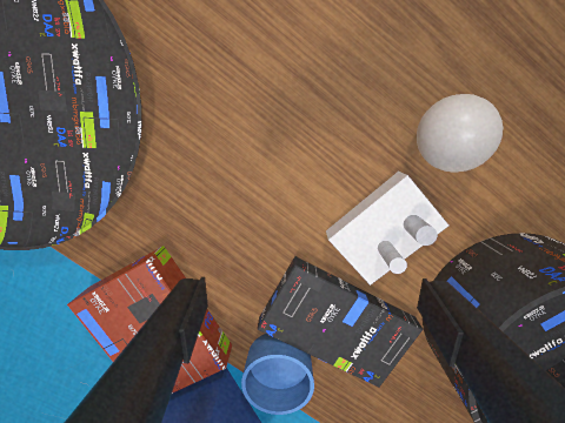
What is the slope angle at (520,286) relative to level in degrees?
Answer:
around 89 degrees
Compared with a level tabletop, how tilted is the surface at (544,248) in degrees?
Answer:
around 89 degrees
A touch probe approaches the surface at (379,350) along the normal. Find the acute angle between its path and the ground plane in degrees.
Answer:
around 90 degrees
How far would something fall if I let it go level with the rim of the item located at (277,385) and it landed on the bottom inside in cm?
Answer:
around 2.0 centimetres
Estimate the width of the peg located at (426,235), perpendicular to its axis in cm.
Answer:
around 1.2 centimetres
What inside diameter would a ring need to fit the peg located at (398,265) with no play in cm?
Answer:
around 1.0 centimetres
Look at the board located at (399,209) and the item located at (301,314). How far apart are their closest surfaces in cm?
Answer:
around 1.2 centimetres
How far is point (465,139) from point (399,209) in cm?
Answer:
around 5.4 centimetres
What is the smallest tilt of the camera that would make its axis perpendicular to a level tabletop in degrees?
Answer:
around 15 degrees
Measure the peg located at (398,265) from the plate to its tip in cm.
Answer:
around 2.7 centimetres
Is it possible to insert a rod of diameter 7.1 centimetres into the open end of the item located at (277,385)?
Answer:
no
